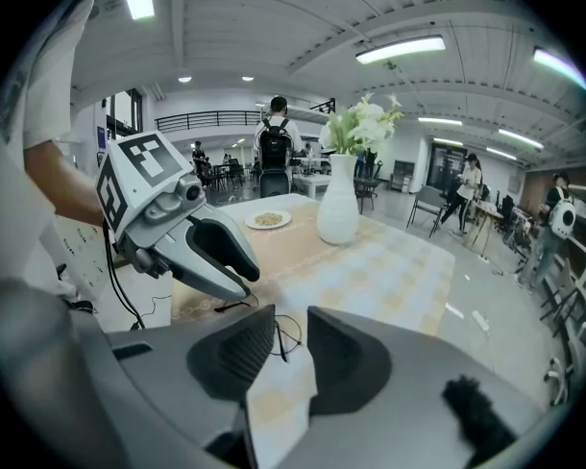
Which is further into the scene, the point at (166, 219) or the point at (217, 221)? Answer in JSON.

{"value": "point at (217, 221)"}

How far off is the point at (212, 236) from whoever took this picture? Give it in centimeters. Round it. Answer in JSON.

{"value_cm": 17}

What's the z-distance of the point at (408, 213) from the camera? Give it in centimeters. Round it. Answer in JSON.

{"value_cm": 289}

Assess if the point at (345, 188) is at a larger distance from the camera than the point at (185, 252). Answer in JSON.

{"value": true}

Measure how far the point at (217, 221) and the point at (185, 252) are from each other. Give it in centimeters. Round it. Answer in JSON.

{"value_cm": 6}

